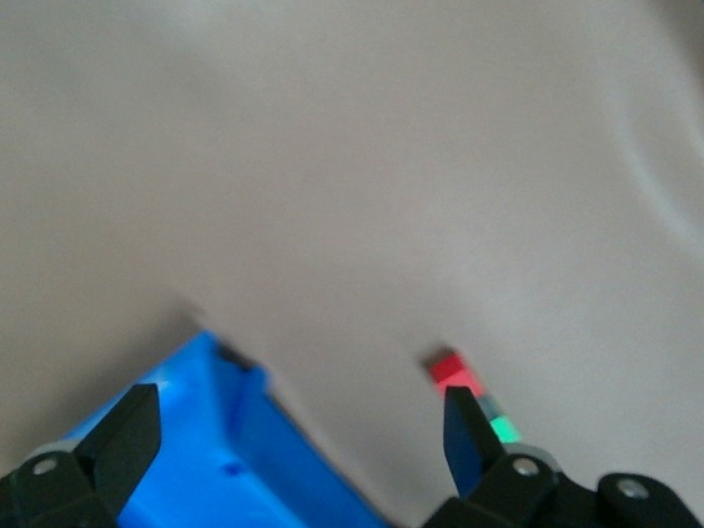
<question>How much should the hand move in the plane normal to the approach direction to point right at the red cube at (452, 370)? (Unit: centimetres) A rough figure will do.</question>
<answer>Right: 13 centimetres; down: 10 centimetres.</answer>
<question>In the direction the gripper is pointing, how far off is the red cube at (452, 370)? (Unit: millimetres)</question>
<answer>Around 318 millimetres.</answer>
